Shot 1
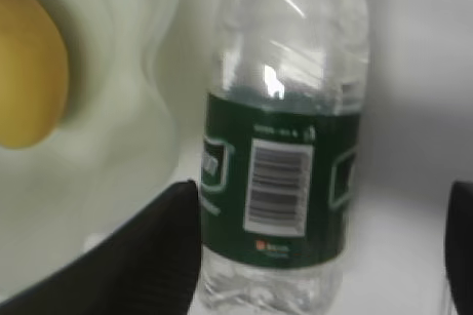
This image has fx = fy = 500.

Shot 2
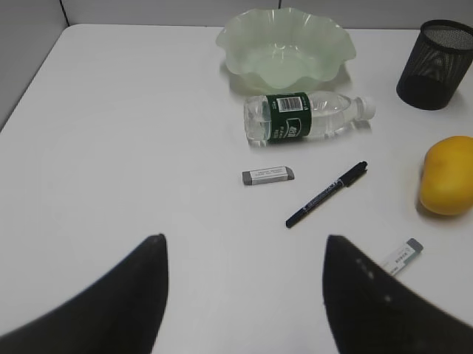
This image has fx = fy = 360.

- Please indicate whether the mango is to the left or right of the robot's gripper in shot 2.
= right
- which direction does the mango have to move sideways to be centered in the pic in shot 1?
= right
